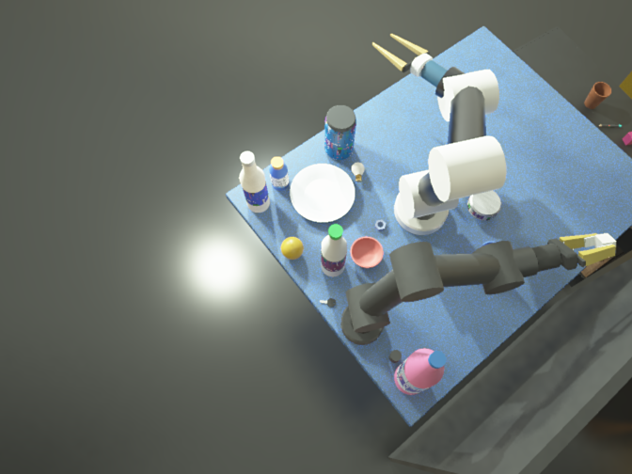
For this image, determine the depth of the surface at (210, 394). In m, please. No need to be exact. 2.1
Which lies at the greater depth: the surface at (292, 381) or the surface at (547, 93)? surface at (292, 381)
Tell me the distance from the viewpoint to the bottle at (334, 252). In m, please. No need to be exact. 1.1
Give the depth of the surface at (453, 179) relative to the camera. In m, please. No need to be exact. 0.9
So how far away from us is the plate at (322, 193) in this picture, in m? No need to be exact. 1.4
